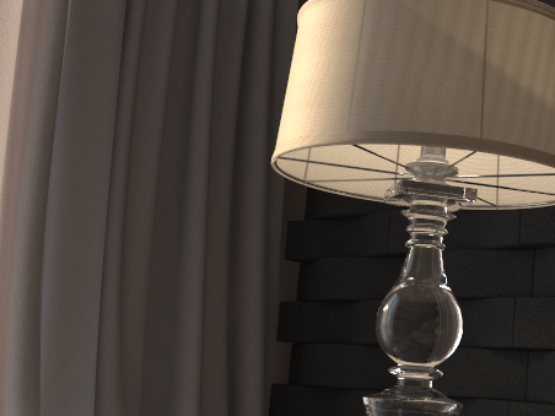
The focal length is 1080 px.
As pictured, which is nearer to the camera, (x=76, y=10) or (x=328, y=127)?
(x=328, y=127)

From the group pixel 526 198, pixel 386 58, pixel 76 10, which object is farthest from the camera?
pixel 76 10

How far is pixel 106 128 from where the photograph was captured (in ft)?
8.05

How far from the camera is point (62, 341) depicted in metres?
2.35

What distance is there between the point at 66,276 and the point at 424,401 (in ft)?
3.68

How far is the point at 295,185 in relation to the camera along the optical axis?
2884mm

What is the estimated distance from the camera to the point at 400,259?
2404 mm

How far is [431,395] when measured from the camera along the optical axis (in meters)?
1.49

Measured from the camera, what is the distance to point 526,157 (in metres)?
1.37

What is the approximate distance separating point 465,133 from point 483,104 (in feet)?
0.15

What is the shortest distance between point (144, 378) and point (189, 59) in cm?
77

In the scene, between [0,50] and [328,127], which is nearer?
[328,127]

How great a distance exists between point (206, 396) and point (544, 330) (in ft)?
2.93

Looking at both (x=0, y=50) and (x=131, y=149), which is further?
(x=131, y=149)

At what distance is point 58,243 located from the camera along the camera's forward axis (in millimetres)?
2393

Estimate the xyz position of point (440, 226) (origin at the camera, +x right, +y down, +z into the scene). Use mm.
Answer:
(233, 27, 1549)

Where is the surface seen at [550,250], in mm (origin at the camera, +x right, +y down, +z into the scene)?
(520, 83, 2023)

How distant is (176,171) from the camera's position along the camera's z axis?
105 inches

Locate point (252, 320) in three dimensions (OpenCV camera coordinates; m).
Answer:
(-0.06, 0.27, 2.63)

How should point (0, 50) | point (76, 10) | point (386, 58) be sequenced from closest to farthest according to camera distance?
point (386, 58) → point (0, 50) → point (76, 10)

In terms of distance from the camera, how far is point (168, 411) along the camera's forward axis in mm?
2477

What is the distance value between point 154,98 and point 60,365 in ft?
2.11

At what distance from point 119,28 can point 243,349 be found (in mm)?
789
